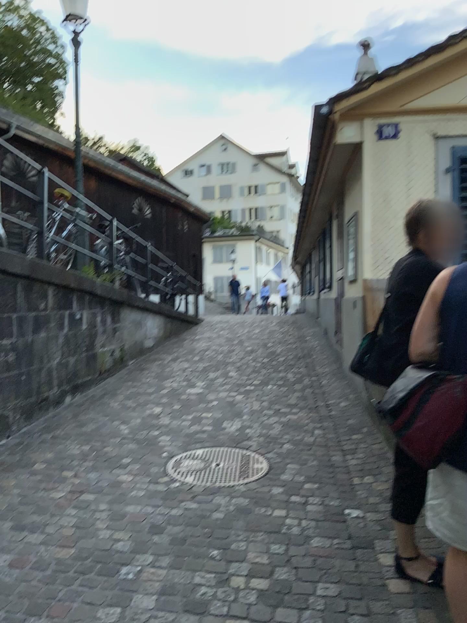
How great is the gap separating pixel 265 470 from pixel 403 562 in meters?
1.40

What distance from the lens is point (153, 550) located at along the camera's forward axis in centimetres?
256

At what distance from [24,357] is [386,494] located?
10.6 feet

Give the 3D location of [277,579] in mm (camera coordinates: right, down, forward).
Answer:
(201, 1232, 2320)

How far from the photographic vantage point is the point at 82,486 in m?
3.31

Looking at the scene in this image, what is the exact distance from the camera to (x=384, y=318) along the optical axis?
89.8 inches

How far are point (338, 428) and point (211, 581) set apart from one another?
8.13 ft

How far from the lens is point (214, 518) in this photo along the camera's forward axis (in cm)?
289

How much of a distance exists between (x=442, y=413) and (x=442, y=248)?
89 centimetres

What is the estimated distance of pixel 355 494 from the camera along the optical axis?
3.23 metres

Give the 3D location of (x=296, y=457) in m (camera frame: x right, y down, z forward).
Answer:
(0.48, 1.14, 3.86)

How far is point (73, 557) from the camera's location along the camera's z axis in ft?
8.15

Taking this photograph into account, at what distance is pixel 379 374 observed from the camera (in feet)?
7.79

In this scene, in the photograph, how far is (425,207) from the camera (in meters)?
2.23

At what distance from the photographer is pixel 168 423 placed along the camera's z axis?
468 centimetres

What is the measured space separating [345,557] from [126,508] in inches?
49.9

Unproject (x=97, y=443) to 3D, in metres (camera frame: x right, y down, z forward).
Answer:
(-1.09, 1.11, 4.16)
